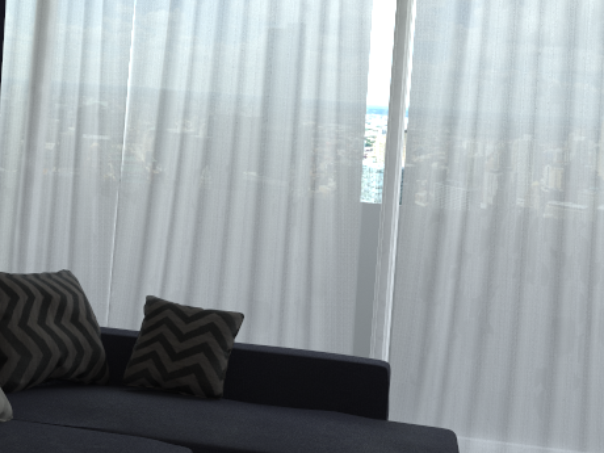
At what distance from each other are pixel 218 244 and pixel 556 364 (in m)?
1.53

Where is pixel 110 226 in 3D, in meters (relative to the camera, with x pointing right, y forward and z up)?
(-0.89, 5.35, 0.00)

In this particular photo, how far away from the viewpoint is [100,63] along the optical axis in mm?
5326

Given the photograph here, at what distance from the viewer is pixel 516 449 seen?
5.17 metres

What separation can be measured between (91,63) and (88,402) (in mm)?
1874

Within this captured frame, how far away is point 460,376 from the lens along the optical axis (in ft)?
17.0

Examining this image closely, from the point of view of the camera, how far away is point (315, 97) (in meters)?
5.21

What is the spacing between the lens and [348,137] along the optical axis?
5.25 m

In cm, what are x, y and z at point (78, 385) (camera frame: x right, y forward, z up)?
(-87, 454, -62)

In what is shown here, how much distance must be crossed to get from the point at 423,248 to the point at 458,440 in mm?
823

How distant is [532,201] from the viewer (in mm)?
5117

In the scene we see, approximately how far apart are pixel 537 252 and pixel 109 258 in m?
1.90

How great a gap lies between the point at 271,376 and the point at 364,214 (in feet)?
3.41

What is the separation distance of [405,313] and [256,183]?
2.83 ft

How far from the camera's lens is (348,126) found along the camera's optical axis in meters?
5.25

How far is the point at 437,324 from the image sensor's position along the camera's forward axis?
5.19m

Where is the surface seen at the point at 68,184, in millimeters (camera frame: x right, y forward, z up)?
(-1096, 5398, 194)

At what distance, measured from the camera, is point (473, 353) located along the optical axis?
5.15 metres
